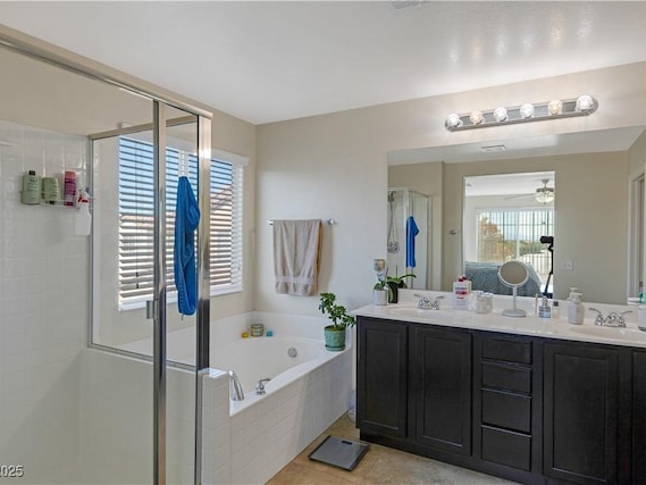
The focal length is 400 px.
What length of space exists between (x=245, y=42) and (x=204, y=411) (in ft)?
6.51

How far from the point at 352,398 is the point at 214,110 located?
8.68ft

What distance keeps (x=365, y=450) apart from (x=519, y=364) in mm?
1140

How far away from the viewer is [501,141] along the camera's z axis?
2805 millimetres

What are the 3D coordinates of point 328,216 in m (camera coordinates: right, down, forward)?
(0.05, -0.23, 3.51)

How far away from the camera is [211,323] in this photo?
3403 mm

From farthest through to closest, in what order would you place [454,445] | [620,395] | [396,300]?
1. [396,300]
2. [454,445]
3. [620,395]

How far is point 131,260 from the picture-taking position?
260 cm

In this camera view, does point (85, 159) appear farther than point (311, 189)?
No

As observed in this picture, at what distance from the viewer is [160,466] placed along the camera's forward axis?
2.09m

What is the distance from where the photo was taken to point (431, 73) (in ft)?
8.60

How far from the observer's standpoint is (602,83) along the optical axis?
251 cm

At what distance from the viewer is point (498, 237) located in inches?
111

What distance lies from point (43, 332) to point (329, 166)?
92.6 inches

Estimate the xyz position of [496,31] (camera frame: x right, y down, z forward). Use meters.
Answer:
(0.90, -1.10, 2.10)

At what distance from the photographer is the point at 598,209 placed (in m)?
2.56

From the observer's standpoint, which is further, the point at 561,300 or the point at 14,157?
the point at 561,300

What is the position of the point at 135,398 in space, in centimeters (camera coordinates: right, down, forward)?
(-104, 86, 223)

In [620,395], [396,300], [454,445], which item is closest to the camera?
[620,395]

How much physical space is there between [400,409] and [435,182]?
1.65 meters

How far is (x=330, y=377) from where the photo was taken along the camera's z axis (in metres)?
3.04

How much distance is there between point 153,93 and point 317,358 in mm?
2168

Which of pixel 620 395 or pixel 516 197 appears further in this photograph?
pixel 516 197
